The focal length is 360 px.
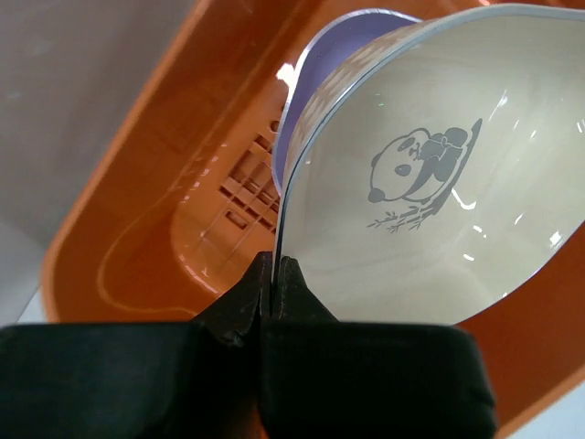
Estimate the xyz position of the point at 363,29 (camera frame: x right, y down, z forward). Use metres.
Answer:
(0.046, -0.127, 0.234)

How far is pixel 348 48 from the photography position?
0.794 feet

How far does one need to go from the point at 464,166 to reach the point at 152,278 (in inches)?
10.21

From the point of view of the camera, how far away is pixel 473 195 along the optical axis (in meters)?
0.19

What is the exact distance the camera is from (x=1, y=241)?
34.3cm

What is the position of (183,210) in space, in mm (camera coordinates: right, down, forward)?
(-104, -11, 342)

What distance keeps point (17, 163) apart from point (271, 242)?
23.7cm

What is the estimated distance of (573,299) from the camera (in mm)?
218

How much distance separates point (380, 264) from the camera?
191 mm

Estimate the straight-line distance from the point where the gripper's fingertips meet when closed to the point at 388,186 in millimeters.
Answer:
68

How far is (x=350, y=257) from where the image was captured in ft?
0.60

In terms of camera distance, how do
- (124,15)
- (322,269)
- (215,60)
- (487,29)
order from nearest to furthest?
(487,29)
(322,269)
(215,60)
(124,15)

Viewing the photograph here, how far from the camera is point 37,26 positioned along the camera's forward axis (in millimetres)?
266

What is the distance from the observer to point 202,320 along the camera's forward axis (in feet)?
0.26

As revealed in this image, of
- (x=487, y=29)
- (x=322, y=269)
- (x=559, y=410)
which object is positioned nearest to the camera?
(x=487, y=29)

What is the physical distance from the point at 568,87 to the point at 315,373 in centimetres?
17.5

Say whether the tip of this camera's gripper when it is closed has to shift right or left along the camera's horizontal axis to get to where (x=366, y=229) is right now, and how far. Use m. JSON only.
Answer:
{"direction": "right", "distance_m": 0.043}

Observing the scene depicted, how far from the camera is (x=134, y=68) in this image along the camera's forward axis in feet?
1.00

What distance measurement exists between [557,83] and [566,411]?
1.279 ft

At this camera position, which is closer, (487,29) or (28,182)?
(487,29)

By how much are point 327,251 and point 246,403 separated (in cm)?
11.5

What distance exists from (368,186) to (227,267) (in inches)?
8.54

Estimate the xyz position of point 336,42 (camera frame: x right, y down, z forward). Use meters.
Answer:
(0.030, -0.121, 0.239)

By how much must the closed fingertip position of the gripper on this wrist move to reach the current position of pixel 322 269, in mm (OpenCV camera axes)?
(21, 6, 26)

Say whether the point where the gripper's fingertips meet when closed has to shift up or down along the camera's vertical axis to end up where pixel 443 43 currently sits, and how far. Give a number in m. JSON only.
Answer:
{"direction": "up", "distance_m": 0.082}

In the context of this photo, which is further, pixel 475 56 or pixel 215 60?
pixel 215 60

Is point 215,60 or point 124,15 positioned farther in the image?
point 124,15
